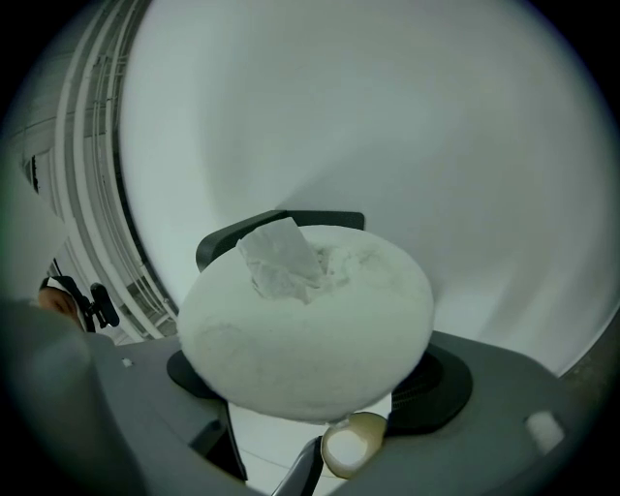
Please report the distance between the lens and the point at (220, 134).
0.100 m
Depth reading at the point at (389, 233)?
0.103 m
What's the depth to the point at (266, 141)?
0.095 m
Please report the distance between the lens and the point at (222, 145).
0.105 m
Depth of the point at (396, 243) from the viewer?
0.105 m
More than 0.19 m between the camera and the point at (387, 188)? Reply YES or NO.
NO
